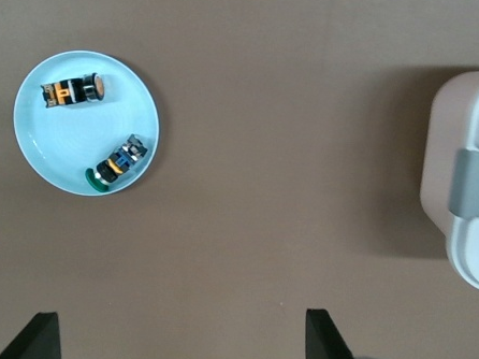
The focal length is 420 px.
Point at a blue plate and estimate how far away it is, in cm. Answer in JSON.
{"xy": [63, 140], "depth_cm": 54.5}
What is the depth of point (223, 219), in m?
0.568
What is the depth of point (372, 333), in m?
0.603
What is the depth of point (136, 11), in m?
0.504
